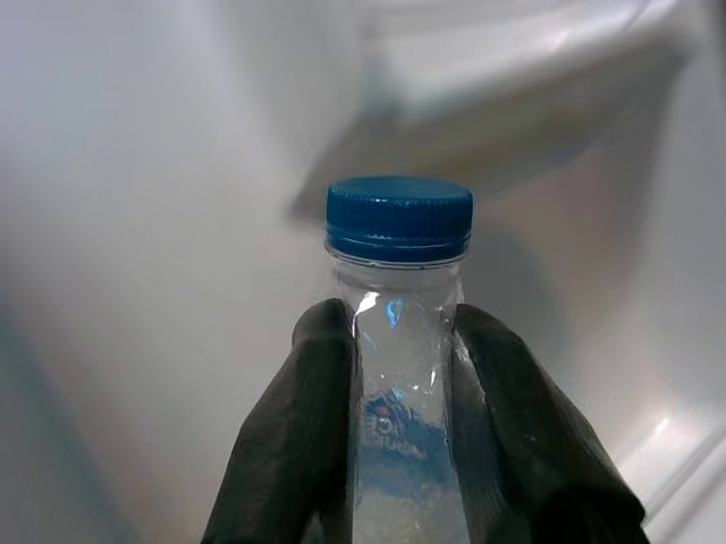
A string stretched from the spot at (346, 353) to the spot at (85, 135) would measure 9.9 cm.
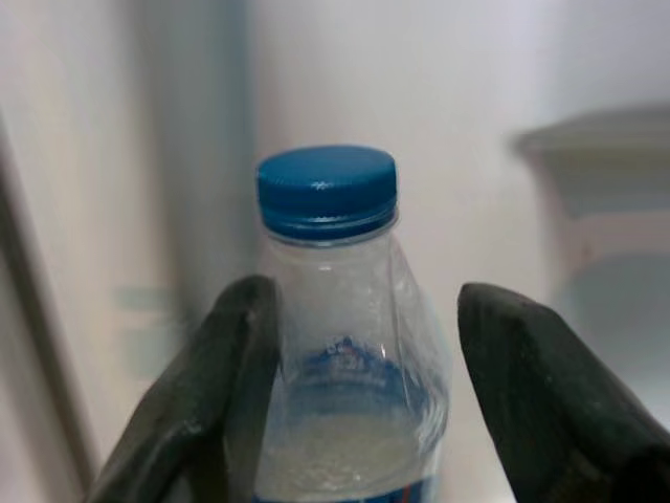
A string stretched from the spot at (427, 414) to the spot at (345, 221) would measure 6.4 cm.
